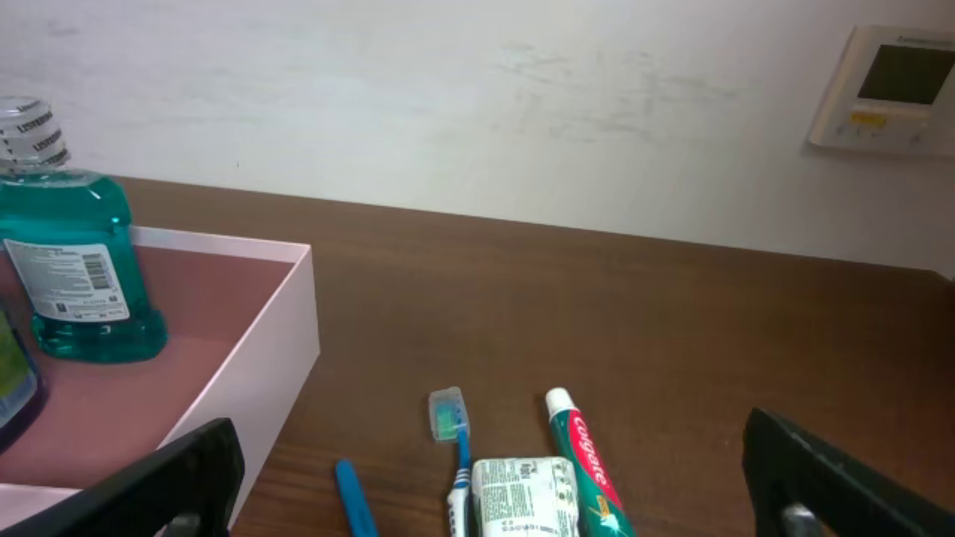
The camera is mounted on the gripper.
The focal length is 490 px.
(1) Where would the blue mouthwash bottle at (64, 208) be in the camera's coordinate system (x right, y down, z forward)? Give x, y, z in mm.
Solution: -234, -34, 275
(2) Measured from the gripper fingertips, where does the red-and-green toothpaste tube sit? Use mm and the camera axes x right, y down, z forward, and give x, y, z.
Solution: 68, 94, 160
